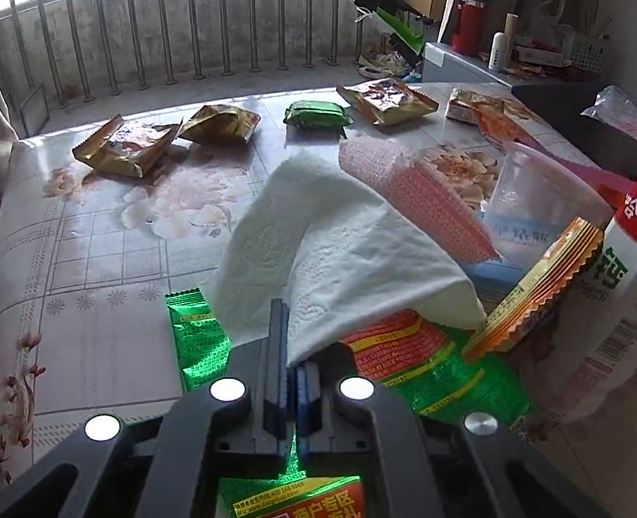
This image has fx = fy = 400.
From the lens, the white paper napkin seen at column 335, row 260 is about 11.6 centimeters away.
In camera coordinates, the pink ridged wrapper seen at column 418, row 196 has a depth of 20.2 centimeters.
From the camera's viewpoint, the farther of the green wrapper seen at column 412, row 363 and the flowered table seen at column 103, row 273 is the flowered table.
The estimated distance from the surface at column 526, row 16 to the flowered table seen at column 103, row 273 is 140.7 centimeters.
The distance from the camera to the surface at column 526, row 16 is 101.6 centimeters.
The front-to-back separation from the surface at column 46, row 483 back to the surface at column 26, row 26 is 119.5 centimeters.
The surface at column 41, row 247 is at a depth of 27.7 centimeters.
